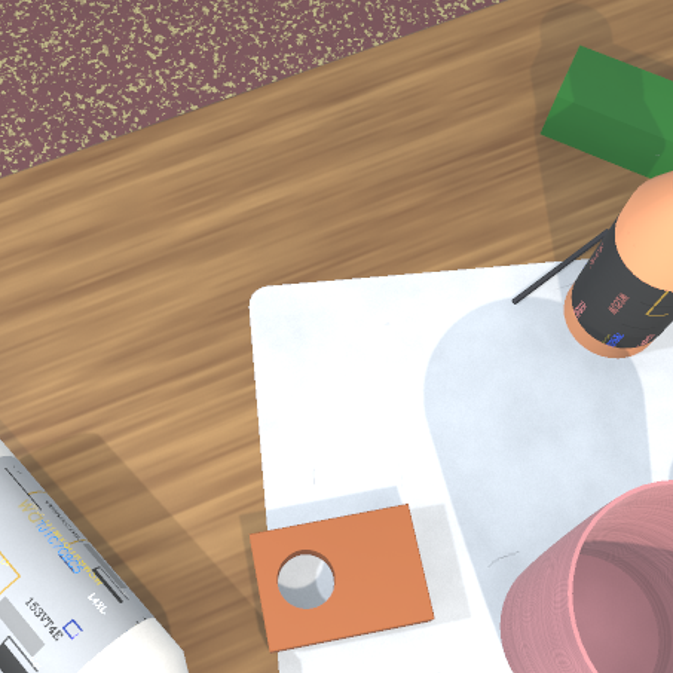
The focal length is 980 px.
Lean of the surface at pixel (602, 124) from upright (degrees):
1°
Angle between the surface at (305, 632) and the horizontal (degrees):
0°
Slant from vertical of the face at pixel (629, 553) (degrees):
3°
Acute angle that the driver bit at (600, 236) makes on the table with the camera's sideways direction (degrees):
38°
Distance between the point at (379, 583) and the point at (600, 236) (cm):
21.3 cm
